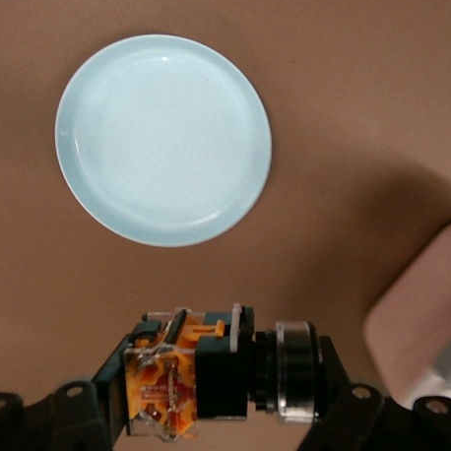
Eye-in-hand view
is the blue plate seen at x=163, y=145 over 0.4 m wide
no

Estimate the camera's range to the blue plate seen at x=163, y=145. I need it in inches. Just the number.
13.6

